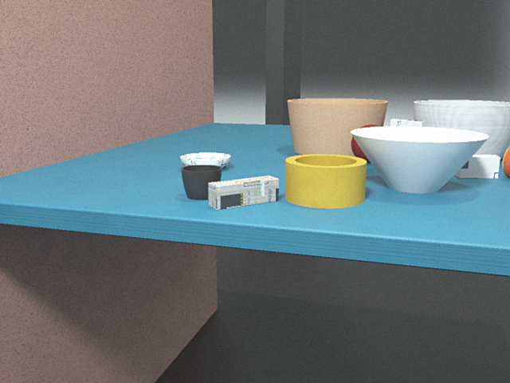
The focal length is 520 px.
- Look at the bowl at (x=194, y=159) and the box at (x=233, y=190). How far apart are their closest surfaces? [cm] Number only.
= 17.5
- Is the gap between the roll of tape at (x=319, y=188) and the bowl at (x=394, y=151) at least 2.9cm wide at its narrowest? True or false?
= False.
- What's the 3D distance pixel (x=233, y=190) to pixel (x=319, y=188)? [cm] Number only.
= 10.0
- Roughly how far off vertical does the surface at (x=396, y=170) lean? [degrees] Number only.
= 38
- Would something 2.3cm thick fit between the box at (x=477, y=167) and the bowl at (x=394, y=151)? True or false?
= True.
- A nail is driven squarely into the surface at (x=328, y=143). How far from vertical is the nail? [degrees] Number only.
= 82
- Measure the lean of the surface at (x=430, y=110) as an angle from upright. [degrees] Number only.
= 3
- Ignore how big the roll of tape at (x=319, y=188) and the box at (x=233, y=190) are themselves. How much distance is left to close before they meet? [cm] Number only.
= 1.1
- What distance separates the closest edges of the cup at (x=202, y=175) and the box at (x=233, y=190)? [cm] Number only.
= 2.2
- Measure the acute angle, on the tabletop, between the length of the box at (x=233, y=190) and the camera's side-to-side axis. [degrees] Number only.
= 31
